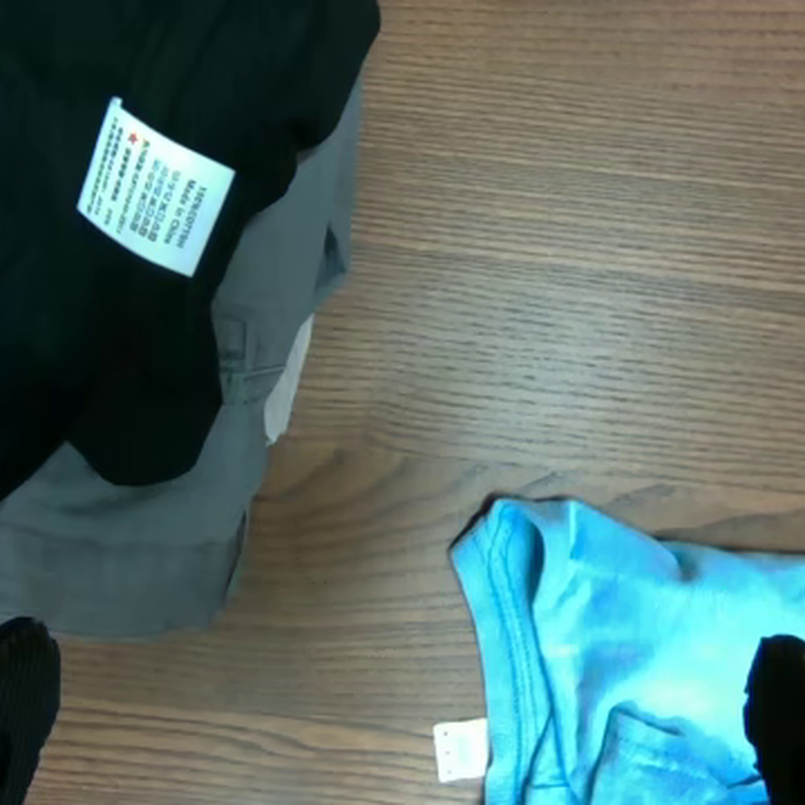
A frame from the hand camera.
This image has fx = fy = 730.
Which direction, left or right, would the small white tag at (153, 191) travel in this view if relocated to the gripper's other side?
right

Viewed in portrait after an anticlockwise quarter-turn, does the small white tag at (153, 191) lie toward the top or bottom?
bottom

